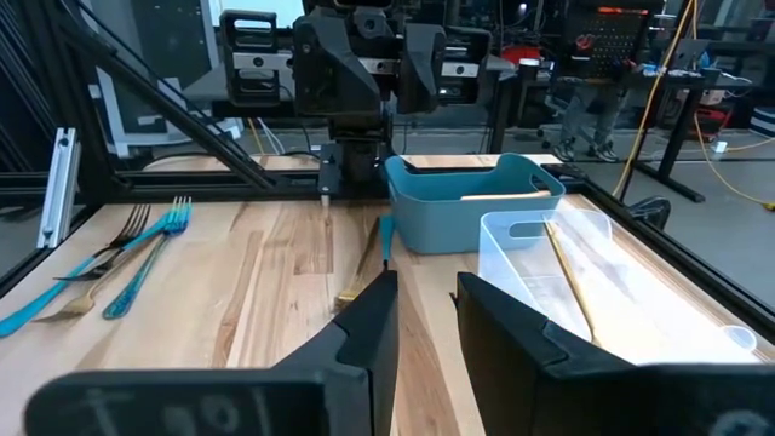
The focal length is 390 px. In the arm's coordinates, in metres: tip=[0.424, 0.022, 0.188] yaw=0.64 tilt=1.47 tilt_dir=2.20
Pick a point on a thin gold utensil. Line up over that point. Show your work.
Thin gold utensil: pixel (569, 274)
Spot straight below the gripper: below the image
Error right in the image ≈ 0.176 m
Error up in the image ≈ 0.245 m
Image right, in the arm's axes = (cos(yaw), sin(yaw)) = (cos(0.64), sin(0.64)) = (0.802, 0.597)
Image up, in the arm's axes = (-sin(yaw), cos(yaw)) = (-0.597, 0.802)
Move = error right × image right + error up × image up = 0.176 × (0.802, 0.597) + 0.245 × (-0.597, 0.802) = (-0.005, 0.302) m
New position = tip + move = (0.424, 0.022) + (-0.005, 0.302) = (0.419, 0.324) m
Length of the move = √((-0.005)² + 0.302²) = 0.302 m
Lined up before moving (within 0.02 m)? 0.302 ≥ 0.02, so no
